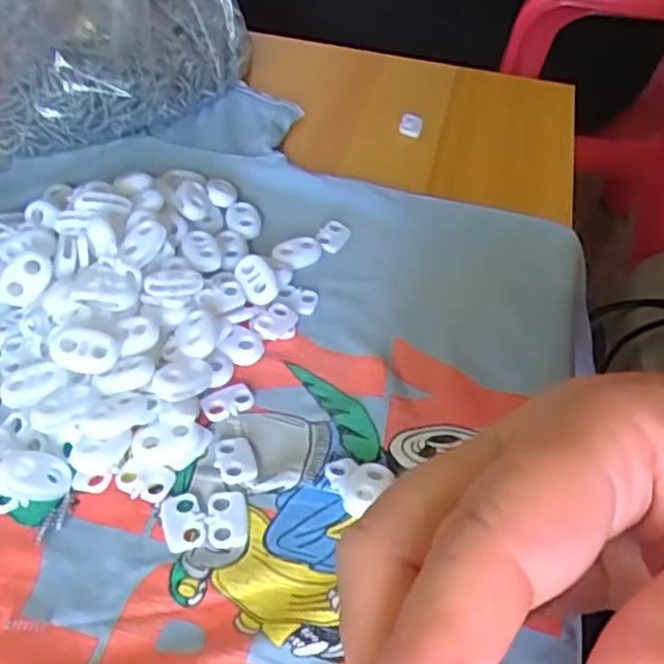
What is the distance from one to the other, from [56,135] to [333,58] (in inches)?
8.07

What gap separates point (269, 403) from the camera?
9.75 inches

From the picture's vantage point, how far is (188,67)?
1.171 feet

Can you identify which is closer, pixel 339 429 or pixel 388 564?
pixel 388 564

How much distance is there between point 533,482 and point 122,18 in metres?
0.309

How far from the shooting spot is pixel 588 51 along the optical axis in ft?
2.397

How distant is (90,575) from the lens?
20.2 centimetres

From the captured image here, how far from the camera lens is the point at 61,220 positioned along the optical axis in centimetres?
27.3

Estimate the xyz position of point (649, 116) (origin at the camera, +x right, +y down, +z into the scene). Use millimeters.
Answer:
(405, -276, 871)

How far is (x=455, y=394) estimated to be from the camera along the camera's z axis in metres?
0.254

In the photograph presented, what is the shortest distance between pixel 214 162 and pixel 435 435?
0.185 metres

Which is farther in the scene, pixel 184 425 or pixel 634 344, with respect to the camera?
pixel 634 344

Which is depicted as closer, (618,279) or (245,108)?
(245,108)

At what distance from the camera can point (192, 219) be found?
0.300 m

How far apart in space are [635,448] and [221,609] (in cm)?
13.1

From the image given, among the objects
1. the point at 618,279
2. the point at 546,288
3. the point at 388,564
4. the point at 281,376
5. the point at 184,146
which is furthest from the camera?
the point at 618,279

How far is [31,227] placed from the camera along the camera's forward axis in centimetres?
28.0

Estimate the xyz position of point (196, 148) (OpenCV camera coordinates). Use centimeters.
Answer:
(-7.0, -9.5, 35.4)

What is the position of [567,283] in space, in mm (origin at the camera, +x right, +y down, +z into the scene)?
(104, -21, 300)

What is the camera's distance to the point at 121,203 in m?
0.280

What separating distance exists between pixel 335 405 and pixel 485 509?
13.8 cm

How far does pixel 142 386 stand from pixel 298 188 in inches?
5.65

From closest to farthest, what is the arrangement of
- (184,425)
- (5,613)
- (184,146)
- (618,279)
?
1. (5,613)
2. (184,425)
3. (184,146)
4. (618,279)
